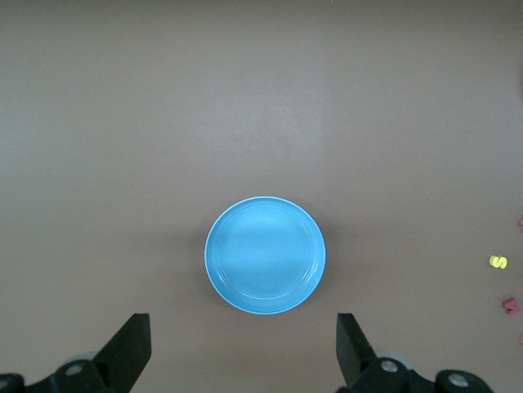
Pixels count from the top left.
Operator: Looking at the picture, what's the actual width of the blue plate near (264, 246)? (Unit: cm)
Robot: 19.6 cm
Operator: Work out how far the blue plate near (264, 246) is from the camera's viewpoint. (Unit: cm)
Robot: 53.3 cm
